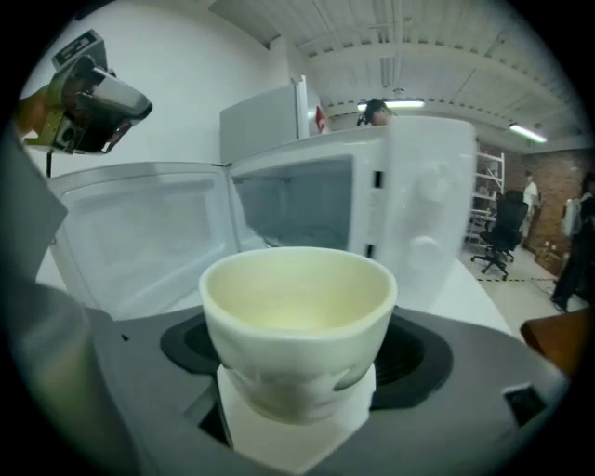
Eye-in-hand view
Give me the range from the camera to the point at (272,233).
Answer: About 44.9 cm from the camera.
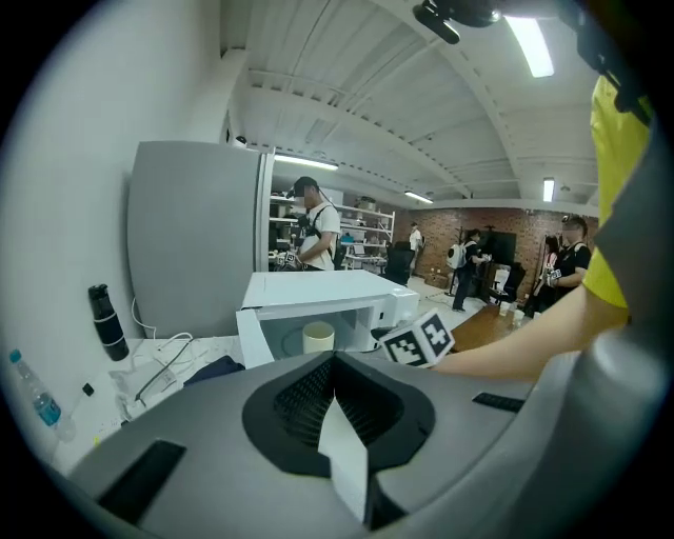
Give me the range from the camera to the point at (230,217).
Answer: About 51.4 cm from the camera.
